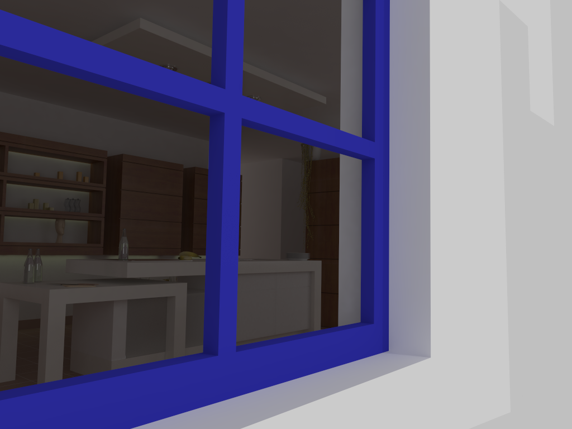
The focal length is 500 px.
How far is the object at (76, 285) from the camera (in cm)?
318.6
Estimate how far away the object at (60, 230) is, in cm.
541.3
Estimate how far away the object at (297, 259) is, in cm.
482.8
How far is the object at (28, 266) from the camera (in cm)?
328.9
